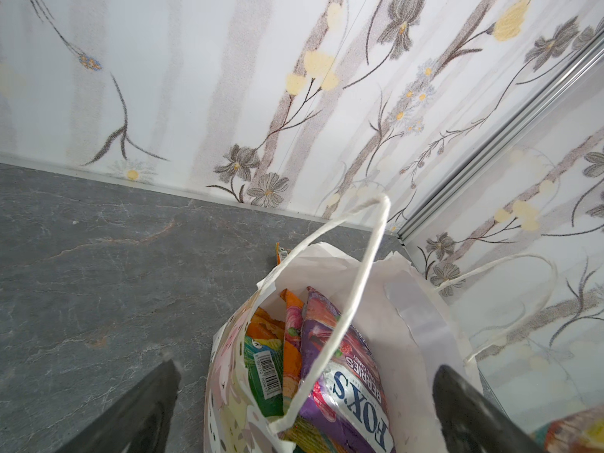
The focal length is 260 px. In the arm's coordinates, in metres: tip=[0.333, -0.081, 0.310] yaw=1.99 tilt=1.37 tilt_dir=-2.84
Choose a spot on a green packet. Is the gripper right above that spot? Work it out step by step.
Green packet: at (264, 351)
Going straight down, the gripper lands: below the picture
Gap right in the picture ≈ 0.041 m
Gap up in the picture ≈ 0.079 m
Picture right, in the arm's axes = (cos(yaw), sin(yaw)) = (cos(1.99), sin(1.99)) = (-0.407, 0.913)
Picture up, in the arm's axes = (-sin(yaw), cos(yaw)) = (-0.913, -0.407)
Move = gap right × picture right + gap up × picture up = 0.041 × (-0.407, 0.913) + 0.079 × (-0.913, -0.407) = (-0.089, 0.005) m
New position = tip + move = (0.333, -0.081) + (-0.089, 0.005) = (0.244, -0.076) m
Distance to move = √((-0.089)² + 0.005²) = 0.089 m
Lined up (within 0.02 m)? 0.089 ≥ 0.02, so no
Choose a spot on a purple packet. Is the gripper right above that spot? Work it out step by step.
Purple packet: at (344, 408)
Going straight down, the gripper lands: below the picture
Gap right in the picture ≈ 0.094 m
Gap up in the picture ≈ 0.030 m
Picture right, in the arm's axes = (cos(yaw), sin(yaw)) = (cos(1.99), sin(1.99)) = (-0.407, 0.913)
Picture up, in the arm's axes = (-sin(yaw), cos(yaw)) = (-0.913, -0.407)
Move = gap right × picture right + gap up × picture up = 0.094 × (-0.407, 0.913) + 0.030 × (-0.913, -0.407) = (-0.066, 0.074) m
New position = tip + move = (0.333, -0.081) + (-0.066, 0.074) = (0.267, -0.007) m
Distance to move = √((-0.066)² + 0.074²) = 0.099 m
Lined up (within 0.02 m)? 0.099 ≥ 0.02, so no
